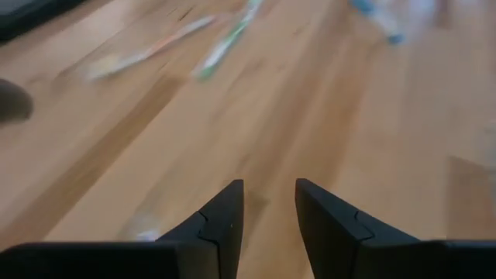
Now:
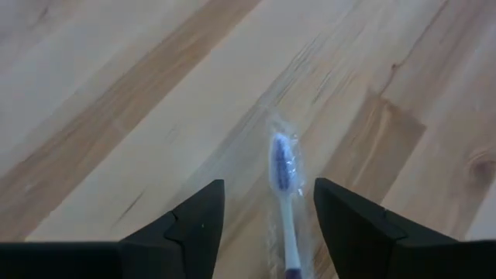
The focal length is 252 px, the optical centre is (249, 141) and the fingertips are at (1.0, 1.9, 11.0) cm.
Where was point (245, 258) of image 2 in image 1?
out of view
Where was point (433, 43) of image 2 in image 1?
[269, 137]
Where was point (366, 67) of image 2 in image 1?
[223, 162]
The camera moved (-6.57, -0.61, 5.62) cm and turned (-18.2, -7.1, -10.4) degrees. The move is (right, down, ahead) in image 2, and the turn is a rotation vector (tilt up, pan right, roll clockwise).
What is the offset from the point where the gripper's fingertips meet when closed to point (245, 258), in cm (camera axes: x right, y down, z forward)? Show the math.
In image 1: out of view, so can't triangulate
Depth by eye ≈ 12.3 cm
Right of the camera = (x − centre x) × depth ÷ focal length = (245 − 249) × 12.3 ÷ 252 = -0.2 cm
Down from the camera = (y − centre y) × depth ÷ focal length = (258 − 141) × 12.3 ÷ 252 = 5.7 cm
Offset = (right, down, depth) − fingertips = (-0.2, 5.7, 12.3) − (1.0, 1.9, 11.0) = (-1.2, 3.8, 1.3) cm
Between the fingers? no
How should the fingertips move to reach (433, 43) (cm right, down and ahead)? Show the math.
In image 1: (269, 137)
Lens distortion: small
Without the rotation = (269, 137) rotated by (18.2, 7.1, 10.4) degrees = (311, 60)
Parallax in x = 311 − 433 = -122 px
Pixels from centre = 311 − 249 = 62 px
Depth = (focal length × move right − pixels from centre × move ahead) ÷ parallax = (252 × (-6.57) − 62 × 5.62) ÷ (-122) = (-1655.64 − 348.44) ÷ (-122) = -2004.08 ÷ (-122) = 16.4 cm
Right of the camera ≈ 12.1 cm
Down from the camera ≈ -6.5 cm
Offset = (right, down, depth) − fingertips = (12.1, -6.5, 16.4) − (1.0, 1.9, 11.0) = (11.1, -8.4, 5.4) cm
Between the fingers? no
